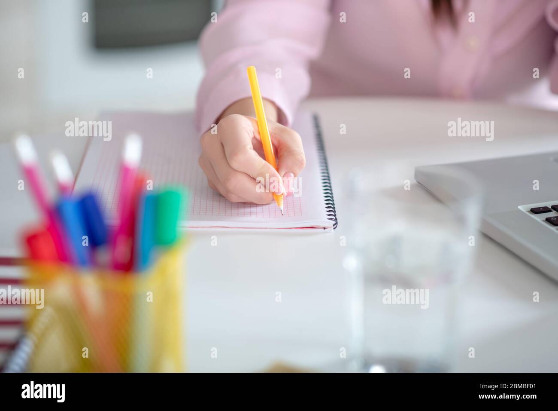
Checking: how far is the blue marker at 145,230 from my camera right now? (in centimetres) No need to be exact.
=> 45
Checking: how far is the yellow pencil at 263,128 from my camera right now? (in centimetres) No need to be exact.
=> 71
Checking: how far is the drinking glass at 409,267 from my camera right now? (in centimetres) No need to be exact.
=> 53
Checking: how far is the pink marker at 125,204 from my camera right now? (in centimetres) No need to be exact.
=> 46
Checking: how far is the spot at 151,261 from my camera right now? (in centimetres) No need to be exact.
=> 45
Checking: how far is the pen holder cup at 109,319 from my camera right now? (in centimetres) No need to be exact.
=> 45
